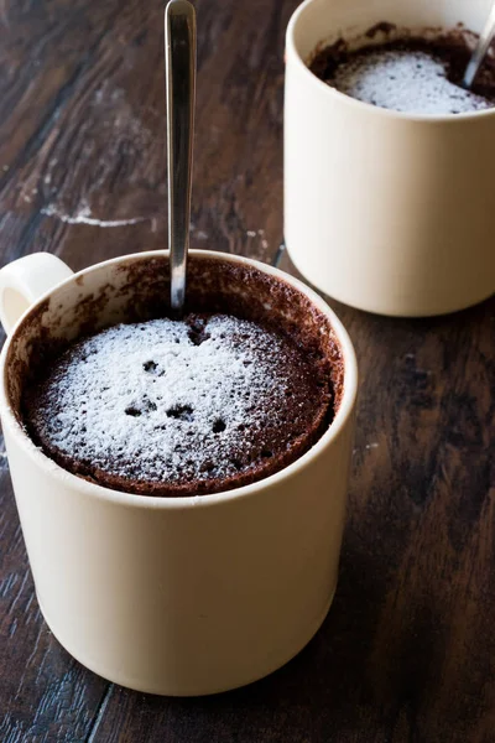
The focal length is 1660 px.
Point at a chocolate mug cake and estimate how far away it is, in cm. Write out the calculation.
Location: (183, 400)
Opposite edges: (25, 420), (332, 378)
Span in the image = √((332 - 25)² + (420 - 378)²) = 310 px
Physical span ≈ 7.5 cm
Depth = focal length × physical span / span in the image = 1660 × 7.5 / 310 = 40.2 cm
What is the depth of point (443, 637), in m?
0.44
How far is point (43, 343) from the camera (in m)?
0.42
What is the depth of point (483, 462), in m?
0.48
